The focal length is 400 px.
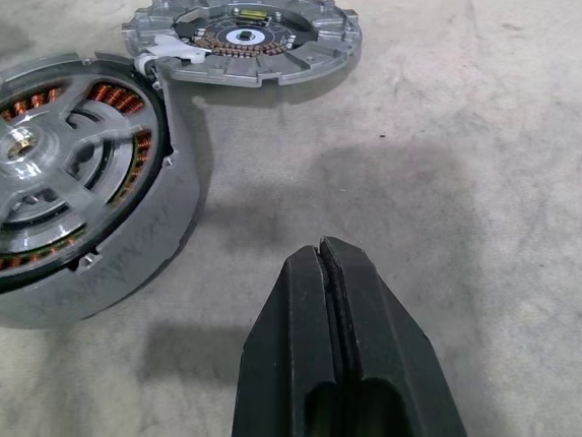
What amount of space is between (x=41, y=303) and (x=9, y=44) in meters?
0.182

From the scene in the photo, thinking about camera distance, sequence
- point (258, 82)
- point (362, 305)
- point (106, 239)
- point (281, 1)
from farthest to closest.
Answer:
point (281, 1) > point (258, 82) > point (106, 239) > point (362, 305)

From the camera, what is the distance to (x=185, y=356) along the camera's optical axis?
0.112 metres

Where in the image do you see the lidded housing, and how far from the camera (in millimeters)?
(60, 220), 109 millimeters

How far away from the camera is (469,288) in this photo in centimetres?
11.5

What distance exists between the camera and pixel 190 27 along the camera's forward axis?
0.167 metres

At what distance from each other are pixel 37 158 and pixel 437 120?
0.447ft

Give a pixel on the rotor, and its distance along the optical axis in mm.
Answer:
[243, 41], 162 mm

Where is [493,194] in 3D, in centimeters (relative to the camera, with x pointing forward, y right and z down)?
(13.1, 6.6, -0.8)

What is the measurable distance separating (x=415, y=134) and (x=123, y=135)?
0.331ft

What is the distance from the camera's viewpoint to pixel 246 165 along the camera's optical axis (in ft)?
0.471

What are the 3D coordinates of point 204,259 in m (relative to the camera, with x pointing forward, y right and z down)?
(0.126, -0.027, 0.013)

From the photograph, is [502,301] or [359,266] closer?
[359,266]

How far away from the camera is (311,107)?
156mm

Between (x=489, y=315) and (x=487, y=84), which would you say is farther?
(x=487, y=84)

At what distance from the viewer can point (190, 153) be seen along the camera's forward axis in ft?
0.423

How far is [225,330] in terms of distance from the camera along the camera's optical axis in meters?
0.114

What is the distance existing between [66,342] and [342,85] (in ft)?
0.441

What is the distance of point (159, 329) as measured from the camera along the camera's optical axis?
4.60 inches
